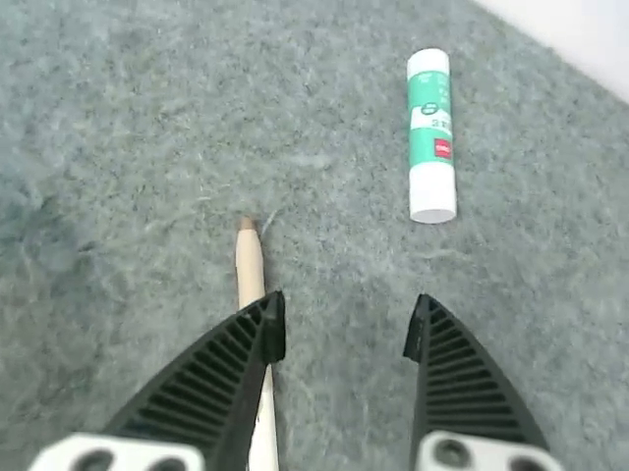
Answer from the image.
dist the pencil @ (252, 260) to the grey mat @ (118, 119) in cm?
Roughly 9.1cm.
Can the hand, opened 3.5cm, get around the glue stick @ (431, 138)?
Yes.
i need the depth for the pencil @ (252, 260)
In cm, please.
The depth is 18.2cm.
